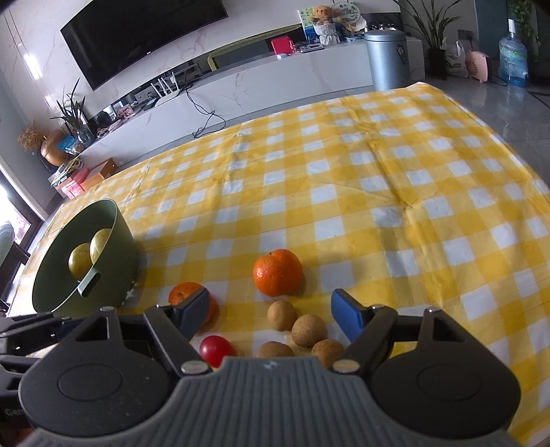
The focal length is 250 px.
* **straight-line distance the small brown fruits seen at (308, 329) to the spot at (300, 23):** 1897 millimeters
* **the small brown fruits seen at (308, 329) z distance from camera:** 184 millimeters
* **distance from camera to the spot at (174, 86):** 1591 millimeters
* **the spot at (300, 23) z distance from camera:** 1329 millimeters
* **the spot at (362, 262) z distance from camera:** 225 millimeters
